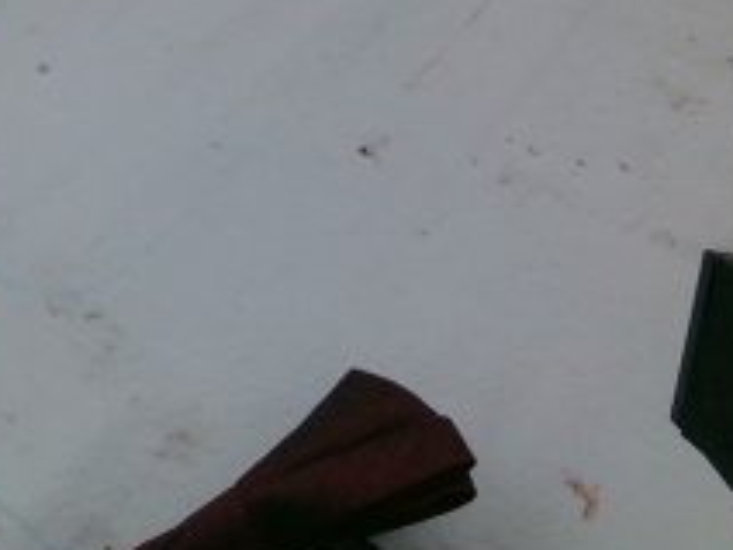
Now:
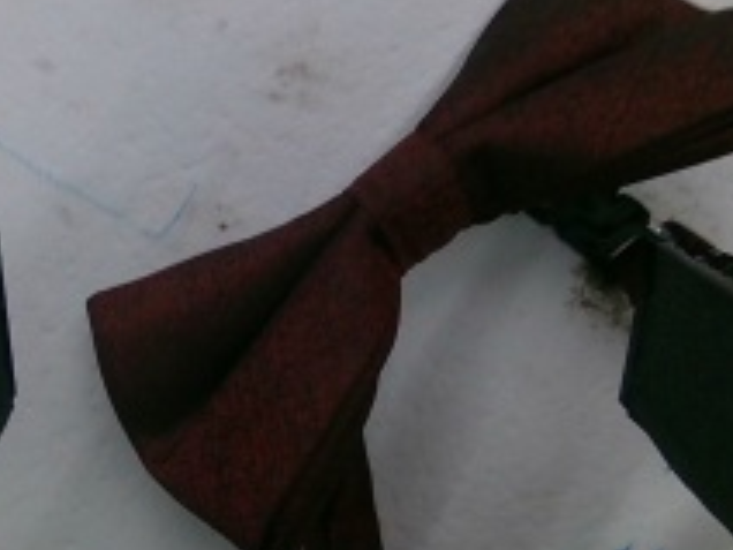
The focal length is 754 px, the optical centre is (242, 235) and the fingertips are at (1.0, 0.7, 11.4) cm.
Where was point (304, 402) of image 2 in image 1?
out of view
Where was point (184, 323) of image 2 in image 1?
out of view
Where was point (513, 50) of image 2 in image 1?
[310, 433]
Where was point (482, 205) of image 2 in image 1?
[270, 544]
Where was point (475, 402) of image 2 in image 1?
out of view
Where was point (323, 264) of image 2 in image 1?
out of view
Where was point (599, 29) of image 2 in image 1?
[368, 423]
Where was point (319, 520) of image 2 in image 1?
out of view
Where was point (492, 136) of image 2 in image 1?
[274, 493]
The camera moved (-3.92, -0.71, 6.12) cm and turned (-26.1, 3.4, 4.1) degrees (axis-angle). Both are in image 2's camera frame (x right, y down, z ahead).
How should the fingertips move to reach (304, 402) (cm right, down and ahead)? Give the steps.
Same point in image 1: out of view, so can't triangulate
Depth by eye: about 9.4 cm
Right of the camera = (x - centre x) * depth / focal length = (304 - 242) * 9.4 / 754 = 0.8 cm
Down from the camera = (y - centre y) * depth / focal length = (402 - 235) * 9.4 / 754 = 2.1 cm
From the fingertips = (right, down, depth) - fingertips = (0.8, 2.1, 9.4) - (1.0, 0.7, 11.4) = (-0.2, 1.4, -2.0) cm
Would the fingertips close on that exact spot? yes
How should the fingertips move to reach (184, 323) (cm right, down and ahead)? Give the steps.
Same point in image 1: out of view, so can't triangulate
Depth by eye: about 11.1 cm
Right of the camera = (x - centre x) * depth / focal length = (184 - 242) * 11.1 / 754 = -0.9 cm
Down from the camera = (y - centre y) * depth / focal length = (323 - 235) * 11.1 / 754 = 1.3 cm
From the fingertips = (right, down, depth) - fingertips = (-0.9, 1.3, 11.1) - (1.0, 0.7, 11.4) = (-1.9, 0.6, -0.3) cm
Would the fingertips close on that exact spot? yes
